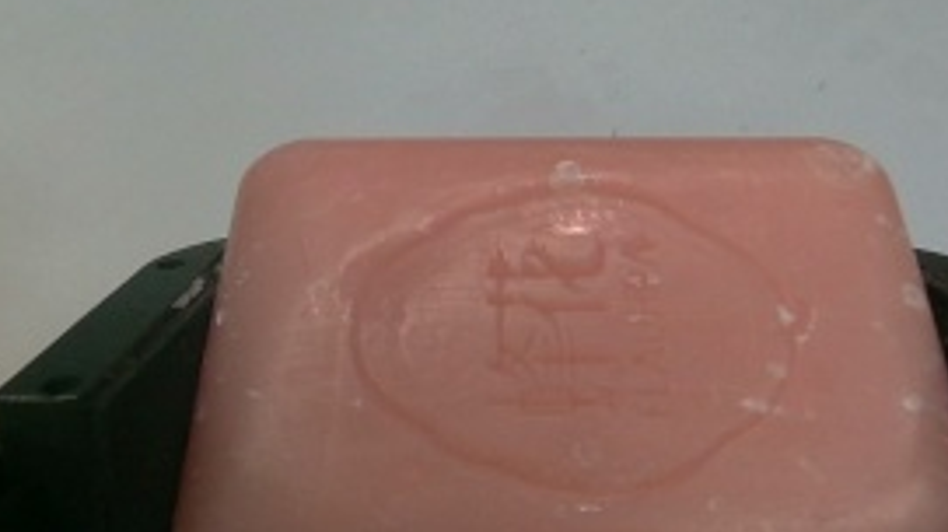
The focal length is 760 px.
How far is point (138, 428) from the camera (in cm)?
6.7
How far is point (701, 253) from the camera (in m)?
0.076
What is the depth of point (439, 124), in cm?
17.2
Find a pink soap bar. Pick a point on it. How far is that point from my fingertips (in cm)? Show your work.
Where the fingertips would meet: pixel (547, 288), depth ≈ 11.4 cm
Pink soap bar: pixel (578, 418), depth ≈ 6.9 cm
Forward = object depth − fingertip depth = 6.9 − 11.4 = -4.5 cm
Right of the fingertips ≈ -0.1 cm
Down from the fingertips ≈ 0.9 cm
Distance = √(forward² + right² + down²) = √((-4.5)² + (-0.1)² + 0.9²) = 4.6 cm
